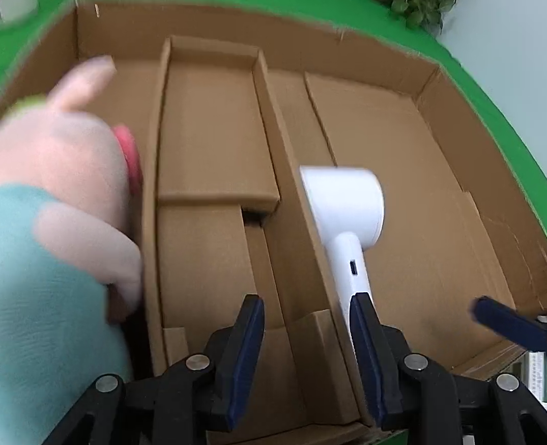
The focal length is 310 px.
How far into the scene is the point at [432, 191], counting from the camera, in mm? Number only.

299

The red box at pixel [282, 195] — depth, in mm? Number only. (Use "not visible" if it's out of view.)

not visible

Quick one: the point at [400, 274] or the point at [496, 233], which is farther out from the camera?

point at [496, 233]

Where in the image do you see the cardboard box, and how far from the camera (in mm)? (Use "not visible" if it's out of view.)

[484, 133], 287 mm

